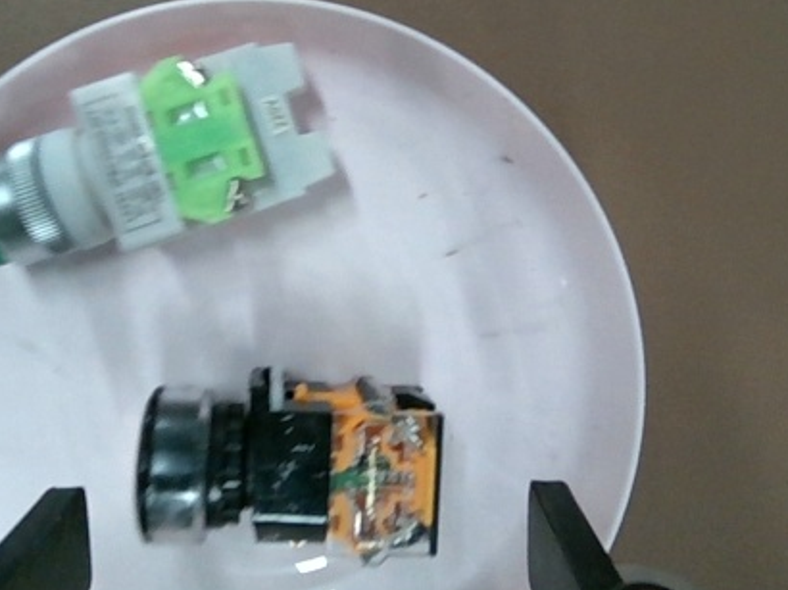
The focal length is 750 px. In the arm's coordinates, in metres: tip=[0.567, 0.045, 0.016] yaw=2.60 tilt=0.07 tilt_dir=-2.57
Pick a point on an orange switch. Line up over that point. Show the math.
Orange switch: pixel (298, 467)
Where the gripper would land: (313, 501)
Gap right in the image ≈ -0.003 m
Gap up in the image ≈ 0.009 m
Image right, in the arm's axes = (cos(yaw), sin(yaw)) = (cos(2.60), sin(2.60)) = (-0.857, 0.516)
Image up, in the arm's axes = (-sin(yaw), cos(yaw)) = (-0.516, -0.857)
Move = gap right × image right + gap up × image up = -0.003 × (-0.857, 0.516) + 0.009 × (-0.516, -0.857) = (-0.002, -0.009) m
Target = tip + move = (0.567, 0.045) + (-0.002, -0.009) = (0.565, 0.036) m
Length of the move = √((-0.002)² + (-0.009)²) = 0.009 m
Already lined up (within 0.02 m)? 0.009 < 0.02, so yes
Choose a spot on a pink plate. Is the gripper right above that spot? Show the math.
Pink plate: pixel (546, 233)
Where the gripper would land: (313, 501)
Gap right in the image ≈ 0.059 m
Gap up in the image ≈ 0.057 m
Image right, in the arm's axes = (cos(yaw), sin(yaw)) = (cos(2.60), sin(2.60)) = (-0.857, 0.516)
Image up, in the arm's axes = (-sin(yaw), cos(yaw)) = (-0.516, -0.857)
Move = gap right × image right + gap up × image up = 0.059 × (-0.857, 0.516) + 0.057 × (-0.516, -0.857) = (-0.080, -0.018) m
Target = tip + move = (0.567, 0.045) + (-0.080, -0.018) = (0.487, 0.027) m
Length of the move = √((-0.080)² + (-0.018)²) = 0.082 m
Lined up (within 0.02 m)? 0.082 ≥ 0.02, so no
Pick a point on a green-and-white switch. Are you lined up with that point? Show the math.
Green-and-white switch: pixel (152, 162)
Where the gripper would land: (313, 501)
Gap right in the image ≈ -0.032 m
Gap up in the image ≈ 0.075 m
Image right, in the arm's axes = (cos(yaw), sin(yaw)) = (cos(2.60), sin(2.60)) = (-0.857, 0.516)
Image up, in the arm's axes = (-sin(yaw), cos(yaw)) = (-0.516, -0.857)
Move = gap right × image right + gap up × image up = -0.032 × (-0.857, 0.516) + 0.075 × (-0.516, -0.857) = (-0.011, -0.081) m
Target = tip + move = (0.567, 0.045) + (-0.011, -0.081) = (0.556, -0.036) m
Length of the move = √((-0.011)² + (-0.081)²) = 0.082 m
Lined up (within 0.02 m)? 0.082 ≥ 0.02, so no
